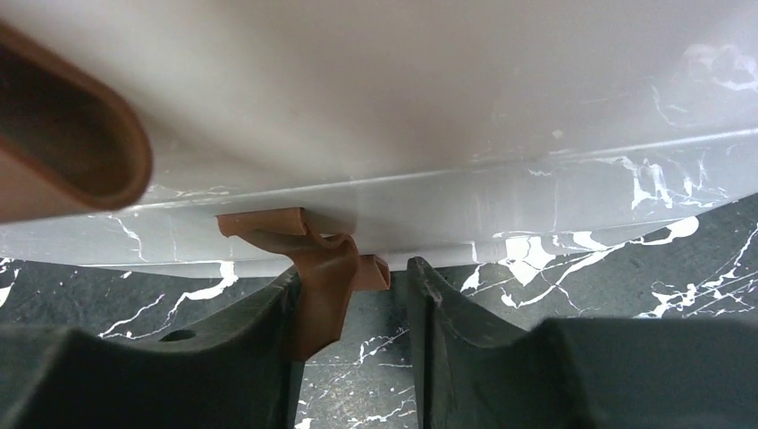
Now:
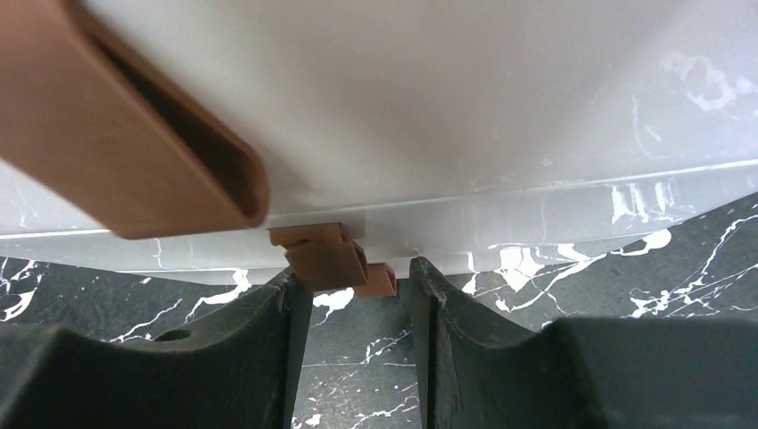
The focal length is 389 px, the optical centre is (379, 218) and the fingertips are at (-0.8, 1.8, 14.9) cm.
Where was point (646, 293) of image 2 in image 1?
[670, 287]
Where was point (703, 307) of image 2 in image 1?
[736, 302]
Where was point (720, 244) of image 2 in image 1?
[756, 232]
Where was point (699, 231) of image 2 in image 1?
[731, 218]
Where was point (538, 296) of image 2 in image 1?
[548, 290]
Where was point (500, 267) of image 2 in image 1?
[506, 258]
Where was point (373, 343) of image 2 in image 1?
[367, 342]
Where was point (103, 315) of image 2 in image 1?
[82, 312]
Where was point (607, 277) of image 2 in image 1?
[626, 269]
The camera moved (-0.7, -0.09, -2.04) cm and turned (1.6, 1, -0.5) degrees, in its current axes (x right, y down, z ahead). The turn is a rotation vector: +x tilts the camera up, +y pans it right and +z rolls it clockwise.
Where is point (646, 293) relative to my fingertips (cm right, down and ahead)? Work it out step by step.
Match in image 1: (670, 287)
Lens distortion: small
With the camera's turn undone = (670, 287) rotated by (-1.6, -1, 0.5) degrees = (660, 300)
Disparity in x = 660 − 646 = 14 px
Pixels from centre = 660 − 379 = 281 px
Depth = (focal length × move right − pixels from centre × move ahead) ÷ disparity = (389 × (-0.7) − 281 × (-2.04)) ÷ 14 = (-272.3 − (-573.24)) ÷ 14 = 300.94 ÷ 14 = 21.5 cm
Right of the camera ≈ 15.0 cm
Down from the camera ≈ 4.2 cm
From the fingertips = (right, down, depth) − fingertips = (15.0, 4.2, 21.5) − (-0.8, 1.8, 14.9) = (15.8, 2.4, 6.6) cm
Between the fingers? no
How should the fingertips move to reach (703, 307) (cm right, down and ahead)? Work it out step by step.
Match in image 1: (736, 302)
Lens distortion: small
With the camera's turn undone = (736, 302) rotated by (-1.6, -1, 0.5) degrees = (725, 315)
Disparity in x = 725 − 703 = 22 px
Pixels from centre = 725 − 379 = 346 px
Depth = (focal length × move right − pixels from centre × move ahead) ÷ disparity = (389 × (-0.7) − 346 × (-2.04)) ÷ 22 = (-272.3 − (-705.84)) ÷ 22 = 433.54 ÷ 22 = 19.7 cm
Right of the camera ≈ 16.7 cm
Down from the camera ≈ 4.6 cm
From the fingertips = (right, down, depth) − fingertips = (16.7, 4.6, 19.7) − (-0.8, 1.8, 14.9) = (17.5, 2.8, 4.8) cm
Between the fingers? no
